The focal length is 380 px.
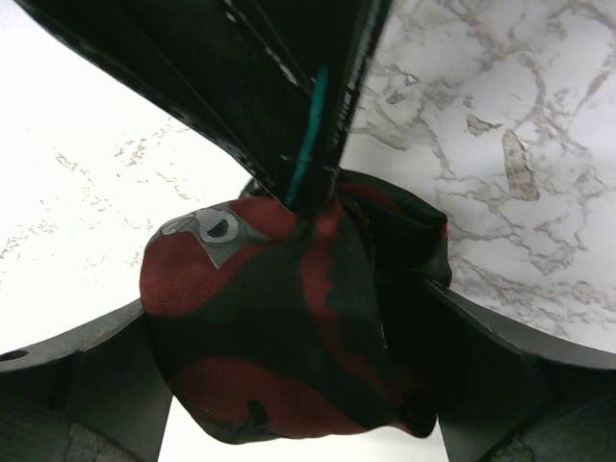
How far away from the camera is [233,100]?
0.08 metres

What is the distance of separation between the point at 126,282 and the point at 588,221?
0.20 meters

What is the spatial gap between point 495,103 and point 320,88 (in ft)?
0.28

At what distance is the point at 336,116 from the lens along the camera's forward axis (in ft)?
0.26

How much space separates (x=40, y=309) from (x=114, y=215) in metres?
0.09

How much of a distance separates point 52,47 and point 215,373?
16.5 centimetres

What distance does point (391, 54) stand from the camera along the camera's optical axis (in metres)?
0.13

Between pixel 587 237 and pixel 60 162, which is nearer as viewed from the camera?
pixel 587 237

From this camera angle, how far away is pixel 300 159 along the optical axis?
89mm

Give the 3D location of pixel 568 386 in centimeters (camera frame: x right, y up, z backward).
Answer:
(4.2, -2.5, -6.0)

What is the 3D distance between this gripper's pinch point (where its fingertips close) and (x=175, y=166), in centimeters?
7.8

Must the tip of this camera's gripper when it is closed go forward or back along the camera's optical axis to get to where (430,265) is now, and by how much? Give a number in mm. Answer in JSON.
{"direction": "back", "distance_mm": 20}

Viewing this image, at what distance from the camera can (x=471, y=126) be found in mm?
134

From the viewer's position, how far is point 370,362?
0.317ft

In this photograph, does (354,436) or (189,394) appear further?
(354,436)

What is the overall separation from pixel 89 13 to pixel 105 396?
76 mm

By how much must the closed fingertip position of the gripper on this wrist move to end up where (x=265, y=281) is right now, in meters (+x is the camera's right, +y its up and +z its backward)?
(-0.009, 0.008, 0.051)

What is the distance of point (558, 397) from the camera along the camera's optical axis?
6.2 cm

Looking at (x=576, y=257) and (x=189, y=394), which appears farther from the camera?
(x=576, y=257)

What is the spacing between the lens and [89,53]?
0.201 feet

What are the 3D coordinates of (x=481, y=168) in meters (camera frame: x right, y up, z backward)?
(0.064, 0.023, -0.136)

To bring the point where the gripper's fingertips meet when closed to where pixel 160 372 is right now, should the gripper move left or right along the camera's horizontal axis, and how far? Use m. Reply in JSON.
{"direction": "left", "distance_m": 0.041}

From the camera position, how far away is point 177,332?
10.0 cm

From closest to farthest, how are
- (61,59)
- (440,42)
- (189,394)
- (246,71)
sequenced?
(246,71), (189,394), (440,42), (61,59)

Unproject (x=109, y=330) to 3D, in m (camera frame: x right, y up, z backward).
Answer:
(-0.047, -0.024, -0.090)

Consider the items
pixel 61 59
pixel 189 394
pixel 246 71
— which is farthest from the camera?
pixel 61 59
